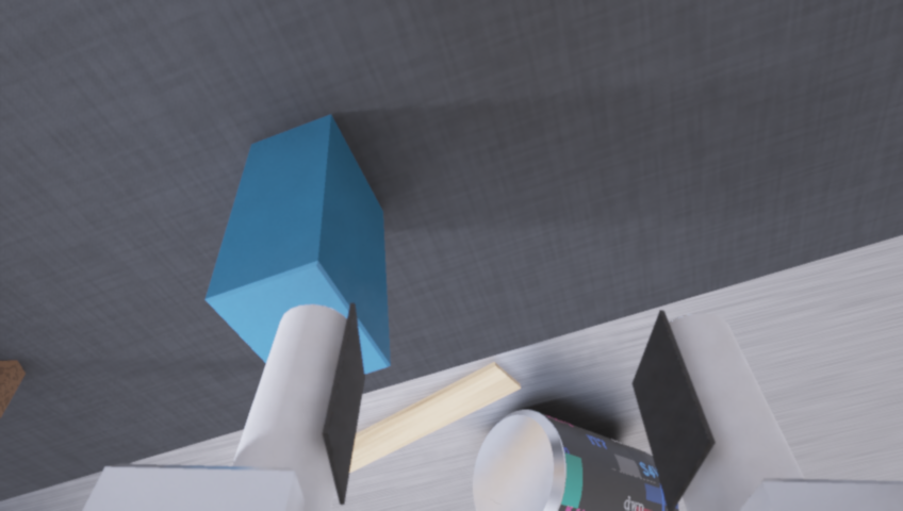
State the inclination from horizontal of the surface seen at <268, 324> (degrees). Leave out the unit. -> 0
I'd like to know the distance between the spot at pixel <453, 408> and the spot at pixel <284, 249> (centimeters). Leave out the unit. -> 20.4
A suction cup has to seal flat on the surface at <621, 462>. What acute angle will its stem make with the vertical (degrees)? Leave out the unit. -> 88
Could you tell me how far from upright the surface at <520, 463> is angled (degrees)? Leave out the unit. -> 0
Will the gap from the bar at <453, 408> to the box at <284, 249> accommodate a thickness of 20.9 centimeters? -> No
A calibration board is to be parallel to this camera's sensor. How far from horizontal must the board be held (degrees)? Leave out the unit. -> 42
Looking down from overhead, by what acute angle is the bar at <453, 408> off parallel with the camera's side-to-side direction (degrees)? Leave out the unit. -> 35
